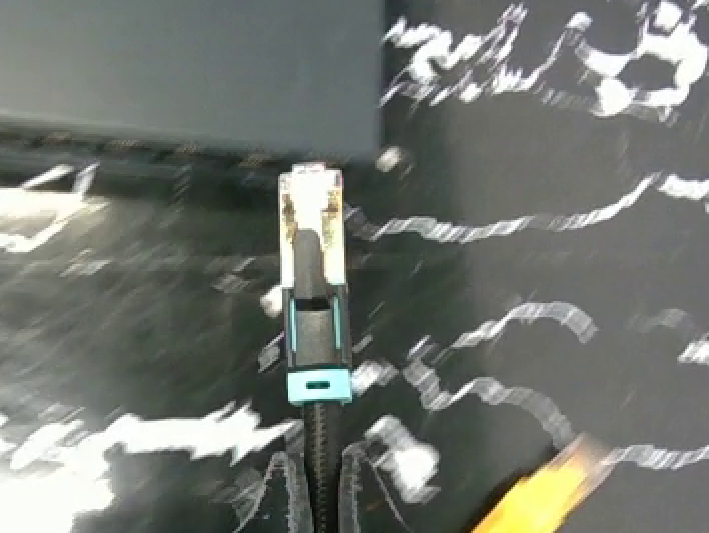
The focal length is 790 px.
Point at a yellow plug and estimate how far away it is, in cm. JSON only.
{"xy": [543, 495], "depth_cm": 20.2}
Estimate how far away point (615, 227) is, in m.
0.23
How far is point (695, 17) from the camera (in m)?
0.24
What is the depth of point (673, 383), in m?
0.23
